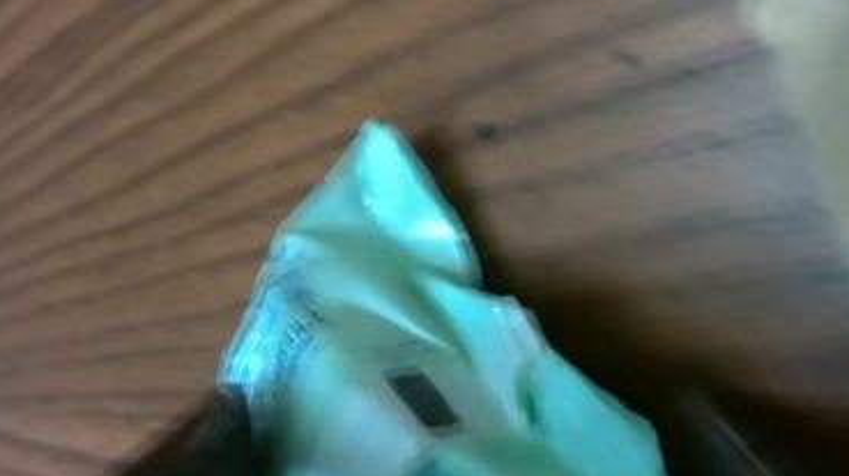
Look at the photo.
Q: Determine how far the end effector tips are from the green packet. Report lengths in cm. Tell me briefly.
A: 1.6 centimetres from the fingertips.
